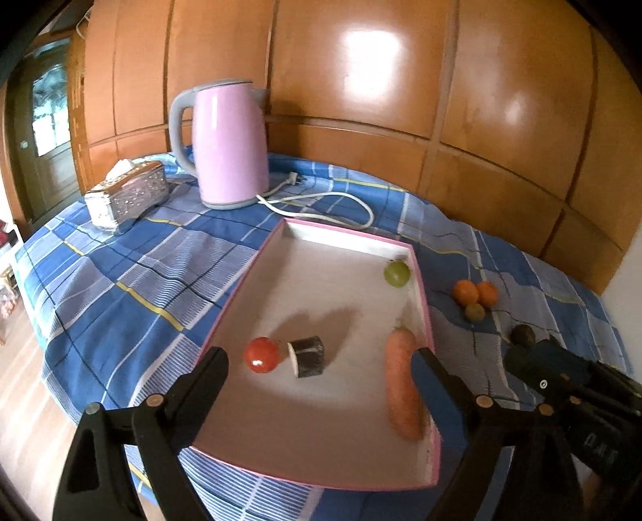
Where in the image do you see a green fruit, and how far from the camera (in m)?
(397, 273), 0.286 m

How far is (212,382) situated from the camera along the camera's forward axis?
0.087m

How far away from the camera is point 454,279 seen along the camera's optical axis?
330 mm

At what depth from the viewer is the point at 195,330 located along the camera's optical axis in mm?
223

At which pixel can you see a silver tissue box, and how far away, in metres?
(126, 192), 0.344 metres

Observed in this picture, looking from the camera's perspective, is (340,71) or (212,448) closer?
(212,448)

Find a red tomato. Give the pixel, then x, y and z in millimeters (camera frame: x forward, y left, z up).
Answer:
(262, 354), at (187, 45, -60)

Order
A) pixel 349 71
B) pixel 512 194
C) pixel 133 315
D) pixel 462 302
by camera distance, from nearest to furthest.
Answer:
pixel 133 315 → pixel 462 302 → pixel 349 71 → pixel 512 194

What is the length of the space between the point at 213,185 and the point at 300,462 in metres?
0.435

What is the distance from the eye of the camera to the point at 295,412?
0.174 metres

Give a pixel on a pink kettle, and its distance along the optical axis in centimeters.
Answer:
[231, 144], 35.8 centimeters

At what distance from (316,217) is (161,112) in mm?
690

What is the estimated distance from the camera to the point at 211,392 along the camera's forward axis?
84 mm

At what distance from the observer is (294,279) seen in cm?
29.1

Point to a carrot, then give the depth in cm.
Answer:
(403, 384), 17.9 cm

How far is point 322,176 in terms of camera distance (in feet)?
1.742

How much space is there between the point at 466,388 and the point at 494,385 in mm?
186

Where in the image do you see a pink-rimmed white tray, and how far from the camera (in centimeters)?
[329, 288], 28.7 centimeters

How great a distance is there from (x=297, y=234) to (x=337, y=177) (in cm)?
24.5

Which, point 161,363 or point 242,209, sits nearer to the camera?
point 161,363

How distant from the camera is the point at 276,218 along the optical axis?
1.326 ft

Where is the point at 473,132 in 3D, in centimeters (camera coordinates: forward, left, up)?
(37.3, -32.3, 30.7)

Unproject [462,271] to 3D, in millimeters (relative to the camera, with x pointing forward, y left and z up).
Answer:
(344, -227, 13)
